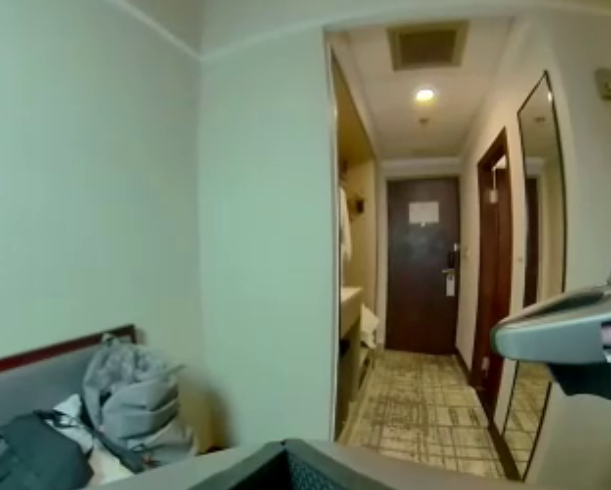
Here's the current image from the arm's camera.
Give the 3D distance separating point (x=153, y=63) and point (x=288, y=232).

Just about 94 cm.

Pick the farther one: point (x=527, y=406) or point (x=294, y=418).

Point (x=527, y=406) is deeper.

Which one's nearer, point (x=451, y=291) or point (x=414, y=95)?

Point (x=414, y=95), I think.

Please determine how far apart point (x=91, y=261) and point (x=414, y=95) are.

Roughly 218 cm in a straight line.

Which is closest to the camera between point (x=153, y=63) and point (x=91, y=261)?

point (x=91, y=261)

